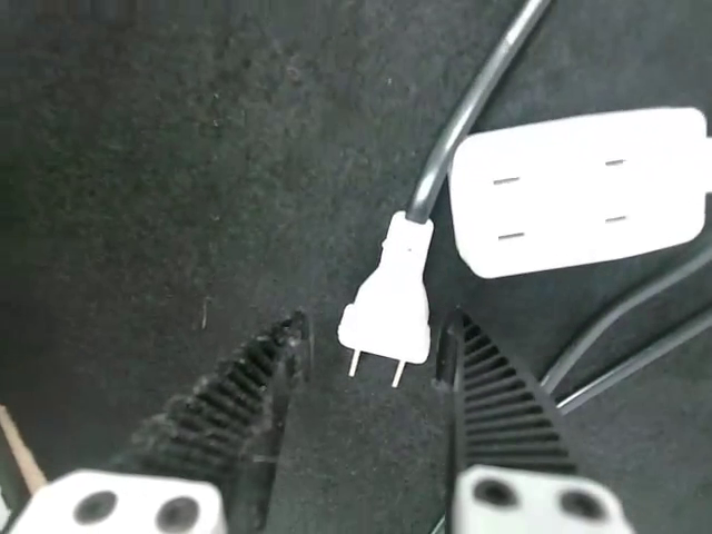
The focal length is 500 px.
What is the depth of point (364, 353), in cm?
14.3
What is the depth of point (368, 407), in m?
0.151
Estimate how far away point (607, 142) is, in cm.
9.7
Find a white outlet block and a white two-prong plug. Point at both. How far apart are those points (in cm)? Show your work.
White outlet block: pixel (579, 189), depth ≈ 10.0 cm
White two-prong plug: pixel (388, 306), depth ≈ 12.5 cm
Offset across the image ≈ 4.4 cm
Depth offset = 12.5 - 10.0 = 2.5 cm
Straight-line distance = sqrt(offset across the image^2 + depth offset^2) = sqrt(4.4^2 + 2.5^2) = 5.1 cm
